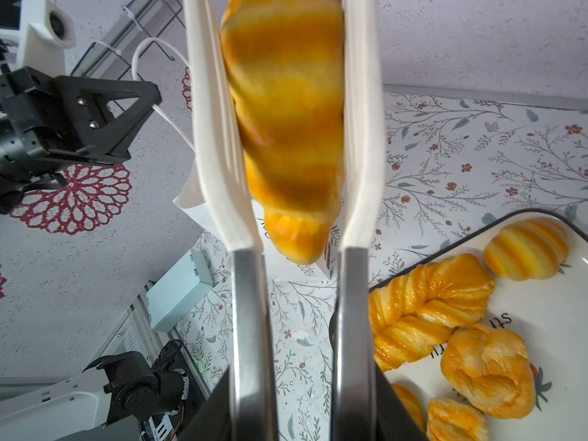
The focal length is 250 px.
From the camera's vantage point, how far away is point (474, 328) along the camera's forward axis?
11.64 inches

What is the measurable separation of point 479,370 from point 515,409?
0.126ft

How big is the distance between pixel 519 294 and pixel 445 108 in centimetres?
34.5

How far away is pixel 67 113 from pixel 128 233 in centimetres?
47.2

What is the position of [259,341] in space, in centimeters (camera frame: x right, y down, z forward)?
(-0.8, 2.9, 6.4)

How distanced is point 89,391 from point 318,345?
329 mm

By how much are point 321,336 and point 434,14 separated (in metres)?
0.566

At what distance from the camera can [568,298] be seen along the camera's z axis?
0.284 meters

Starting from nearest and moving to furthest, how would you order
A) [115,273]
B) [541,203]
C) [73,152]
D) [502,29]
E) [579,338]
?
[73,152] → [579,338] → [541,203] → [502,29] → [115,273]

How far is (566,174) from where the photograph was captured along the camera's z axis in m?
0.337

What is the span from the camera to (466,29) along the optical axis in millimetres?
414

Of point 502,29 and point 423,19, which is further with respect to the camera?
point 423,19

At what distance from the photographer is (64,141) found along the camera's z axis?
235 millimetres

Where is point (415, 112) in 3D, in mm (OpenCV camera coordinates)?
(259, -215, 510)

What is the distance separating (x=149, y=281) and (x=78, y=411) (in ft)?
1.314

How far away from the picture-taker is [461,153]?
42.4 centimetres

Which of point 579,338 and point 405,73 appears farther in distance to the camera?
point 405,73

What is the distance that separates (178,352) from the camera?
54.7 cm

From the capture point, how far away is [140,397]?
40.1 centimetres

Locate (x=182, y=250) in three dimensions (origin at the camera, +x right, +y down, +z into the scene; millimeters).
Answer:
(-329, 82, 756)

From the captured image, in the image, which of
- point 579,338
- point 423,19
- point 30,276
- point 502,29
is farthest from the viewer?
point 30,276

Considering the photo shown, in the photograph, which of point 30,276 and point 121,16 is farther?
point 30,276

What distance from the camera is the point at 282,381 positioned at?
41.9 cm
